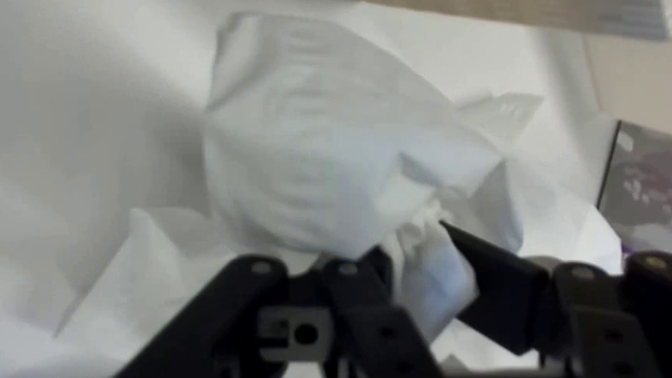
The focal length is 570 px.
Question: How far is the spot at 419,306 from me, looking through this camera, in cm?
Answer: The camera is 13.8 cm from the spot at 419,306.

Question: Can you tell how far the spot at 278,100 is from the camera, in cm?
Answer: I'd say 14.3 cm.

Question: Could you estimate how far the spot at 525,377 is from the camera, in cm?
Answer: Approximately 9.4 cm.

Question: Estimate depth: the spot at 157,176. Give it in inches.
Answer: I'd estimate 8.9 in.

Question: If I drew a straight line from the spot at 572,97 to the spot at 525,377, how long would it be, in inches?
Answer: I get 10.1 in.

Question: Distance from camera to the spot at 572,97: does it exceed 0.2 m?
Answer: yep

